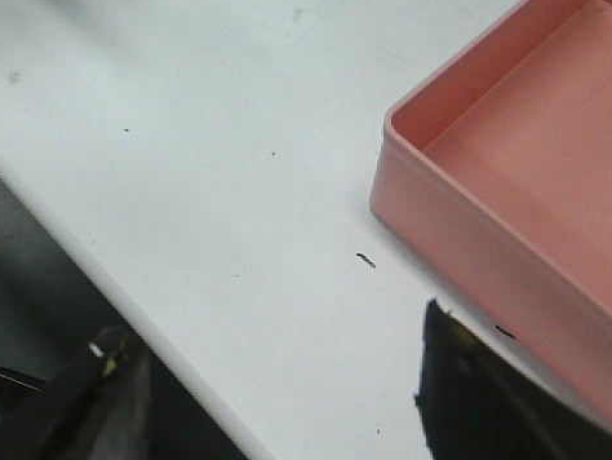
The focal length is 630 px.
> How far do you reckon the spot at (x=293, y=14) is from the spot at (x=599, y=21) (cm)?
about 25.6 cm
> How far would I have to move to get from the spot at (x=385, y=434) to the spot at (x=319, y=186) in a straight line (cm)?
about 16.8 cm
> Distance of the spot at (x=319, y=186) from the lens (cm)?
about 45.1 cm
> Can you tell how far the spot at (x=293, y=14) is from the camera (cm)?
about 51.6 cm
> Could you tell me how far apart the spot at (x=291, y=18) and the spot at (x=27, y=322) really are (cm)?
about 89.3 cm
